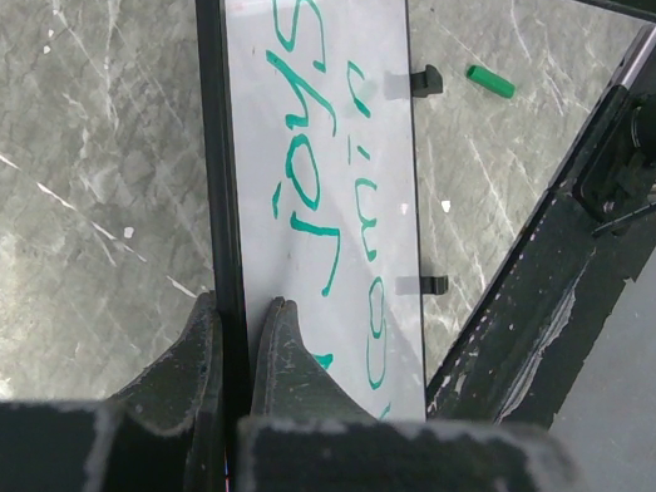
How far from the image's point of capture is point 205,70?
118 millimetres

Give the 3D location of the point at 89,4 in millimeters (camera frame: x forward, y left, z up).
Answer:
(323, 149, 151)

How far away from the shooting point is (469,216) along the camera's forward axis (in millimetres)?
450

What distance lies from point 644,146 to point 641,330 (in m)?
0.17

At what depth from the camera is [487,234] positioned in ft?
1.50

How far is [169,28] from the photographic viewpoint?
13.56 inches

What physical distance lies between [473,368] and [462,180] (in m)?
0.15

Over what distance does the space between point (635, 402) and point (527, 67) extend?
327 millimetres

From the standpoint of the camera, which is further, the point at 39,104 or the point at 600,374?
the point at 600,374

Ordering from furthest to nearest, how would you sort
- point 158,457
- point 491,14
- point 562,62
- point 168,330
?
point 562,62 → point 491,14 → point 168,330 → point 158,457

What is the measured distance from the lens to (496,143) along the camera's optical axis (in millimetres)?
461

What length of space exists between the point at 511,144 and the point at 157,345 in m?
0.33

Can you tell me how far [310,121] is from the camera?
0.17m

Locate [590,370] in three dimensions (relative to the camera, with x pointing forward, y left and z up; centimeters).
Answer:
(50.7, -23.4, -11.2)

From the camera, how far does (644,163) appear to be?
51.8 cm

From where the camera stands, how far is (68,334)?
32.1cm

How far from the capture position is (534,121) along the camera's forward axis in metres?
0.48

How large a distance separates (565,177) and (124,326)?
385mm

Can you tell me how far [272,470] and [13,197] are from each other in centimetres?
33.3

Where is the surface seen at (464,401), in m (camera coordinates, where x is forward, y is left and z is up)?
(0.450, -0.109, -0.126)

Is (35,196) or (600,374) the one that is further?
(600,374)

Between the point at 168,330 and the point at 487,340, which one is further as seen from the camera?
the point at 487,340

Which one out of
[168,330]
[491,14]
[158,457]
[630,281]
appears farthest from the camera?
[630,281]
